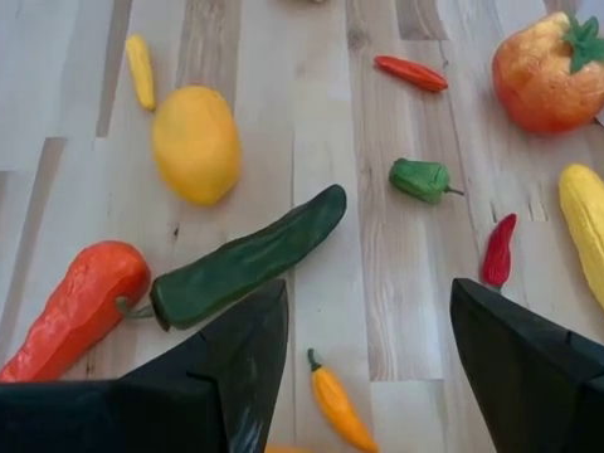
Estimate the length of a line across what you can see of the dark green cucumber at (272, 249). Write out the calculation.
Actual size ≈ 13.4 cm
Opposite edges: (144, 317), (345, 212)
Size in the image = √((345 − 144)² + (317 − 212)²) = 227 px
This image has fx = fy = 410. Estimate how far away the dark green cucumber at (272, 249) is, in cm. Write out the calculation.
Distance from the camera = focal length × actual size / size in the image = 410 × 13.4 / 227 = 24.2 cm
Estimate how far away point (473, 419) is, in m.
0.233
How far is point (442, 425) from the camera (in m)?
0.231
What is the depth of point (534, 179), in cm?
29.2
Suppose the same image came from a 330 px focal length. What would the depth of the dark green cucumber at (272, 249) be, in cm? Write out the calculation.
Distance from the camera = focal length × actual size / size in the image = 330 × 13.4 / 227 = 19.5 cm
